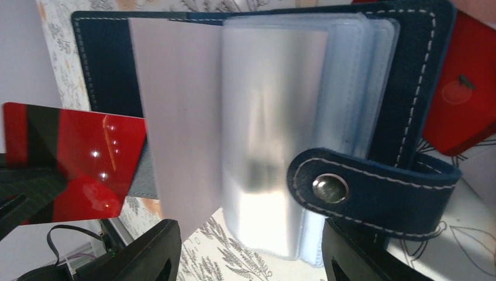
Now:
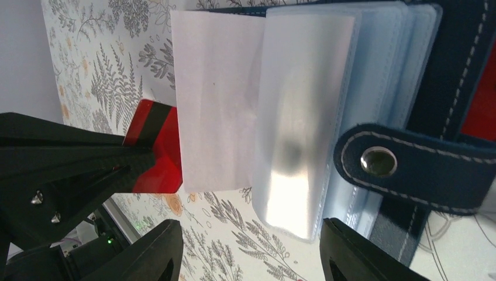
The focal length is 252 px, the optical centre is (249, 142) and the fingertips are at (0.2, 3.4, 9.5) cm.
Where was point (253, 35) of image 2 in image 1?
[210, 46]
